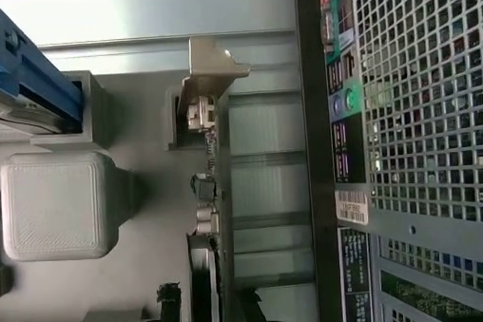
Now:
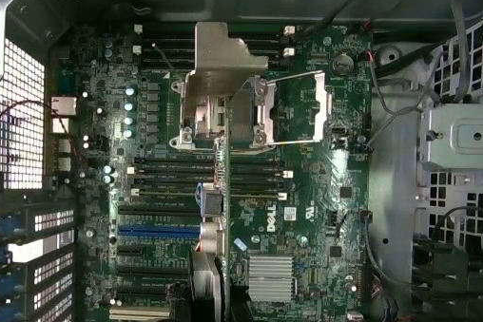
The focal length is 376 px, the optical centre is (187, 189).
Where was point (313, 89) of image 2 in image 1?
out of view
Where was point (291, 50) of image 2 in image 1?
out of view
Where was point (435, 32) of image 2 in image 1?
out of view
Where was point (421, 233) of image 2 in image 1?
out of view
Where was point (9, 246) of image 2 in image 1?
out of view
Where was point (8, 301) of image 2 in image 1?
out of view
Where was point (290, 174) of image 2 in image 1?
out of view
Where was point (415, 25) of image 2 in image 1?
out of view
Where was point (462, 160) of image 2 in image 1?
out of view
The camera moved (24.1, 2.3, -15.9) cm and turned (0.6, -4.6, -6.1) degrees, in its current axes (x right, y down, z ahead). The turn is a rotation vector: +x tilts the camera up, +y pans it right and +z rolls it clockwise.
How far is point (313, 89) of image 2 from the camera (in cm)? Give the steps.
Same point in image 1: out of view, so can't triangulate
Estimated depth ≈ 36.3 cm
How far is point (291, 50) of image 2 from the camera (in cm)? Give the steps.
Same point in image 1: out of view, so can't triangulate
Estimated depth ≈ 34.6 cm
